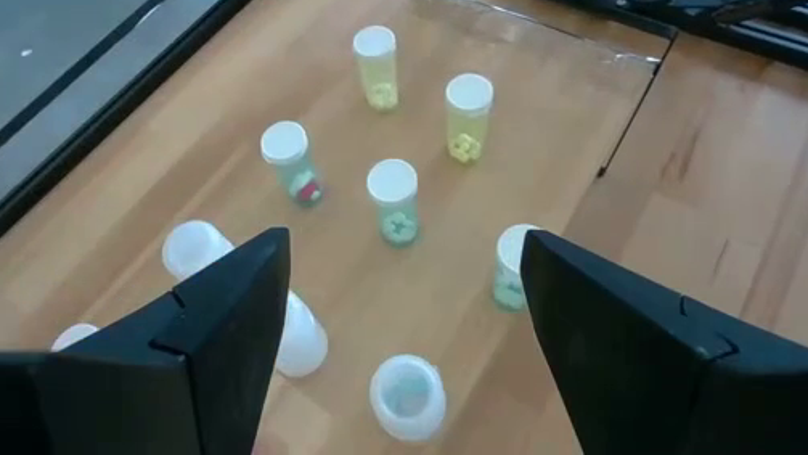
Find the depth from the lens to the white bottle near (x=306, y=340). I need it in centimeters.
26.1
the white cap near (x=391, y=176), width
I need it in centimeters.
2.6
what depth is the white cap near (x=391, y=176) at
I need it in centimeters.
27.5
